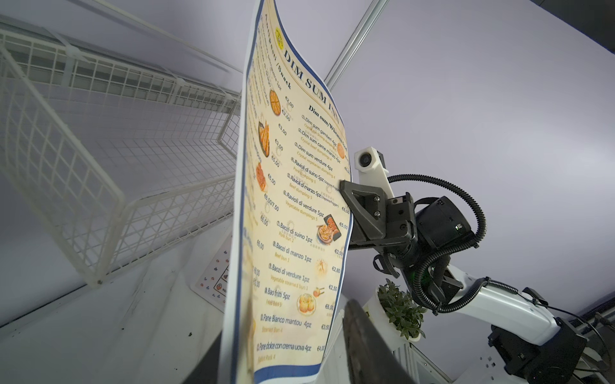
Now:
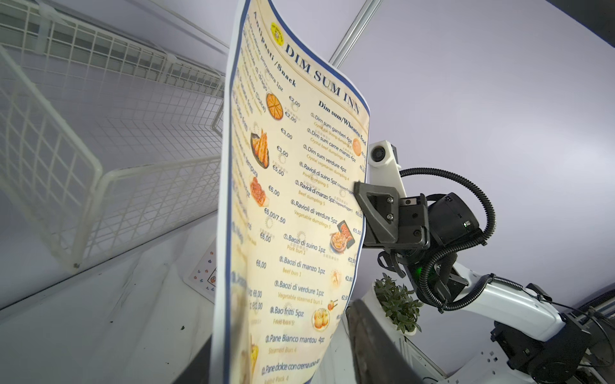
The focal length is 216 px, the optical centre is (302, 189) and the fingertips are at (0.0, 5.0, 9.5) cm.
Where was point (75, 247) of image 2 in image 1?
[99, 266]
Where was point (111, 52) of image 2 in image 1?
[126, 81]
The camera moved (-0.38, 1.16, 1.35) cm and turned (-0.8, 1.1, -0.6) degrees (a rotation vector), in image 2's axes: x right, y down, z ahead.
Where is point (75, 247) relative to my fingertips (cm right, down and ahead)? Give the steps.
Match in image 1: (99, 266)
Lens distortion: small
With the camera's turn undone = (99, 266) rotated by (0.8, -1.1, 0.6) degrees = (91, 262)
Shift in x = 91 − 75 = 16 px
Pixels from centre = 91 − 302 = -211 px
Depth = (focal length × move right − pixels from centre × move ahead) / shift = (216 × (-0.38) − (-211) × 1.35) / 16 = (-82.08 − (-284.85)) / 16 = 202.77 / 16 = 12.7 cm
Right of the camera ≈ -13.4 cm
Down from the camera ≈ 3.2 cm
Offset = (right, down, depth) − fingertips = (-13.4, 3.2, 12.7) − (0.0, 5.0, 9.5) = (-13.4, -1.8, 3.2) cm
If I closed now, would that point be between the fingertips? no
